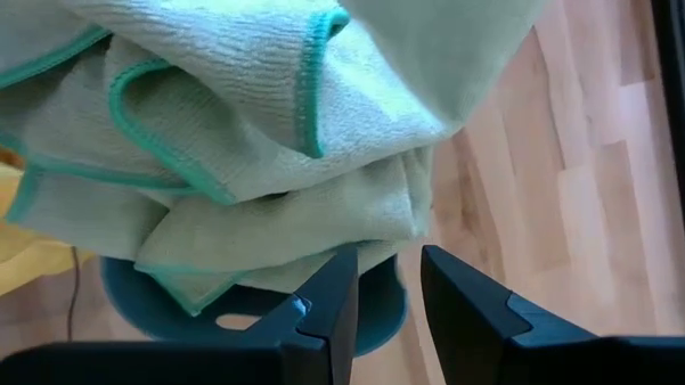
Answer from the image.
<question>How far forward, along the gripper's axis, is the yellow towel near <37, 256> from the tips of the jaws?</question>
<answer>11.9 cm</answer>
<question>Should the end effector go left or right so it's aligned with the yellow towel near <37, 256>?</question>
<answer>Left</answer>
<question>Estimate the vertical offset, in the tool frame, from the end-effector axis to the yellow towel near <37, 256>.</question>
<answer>Down by 6.2 cm</answer>
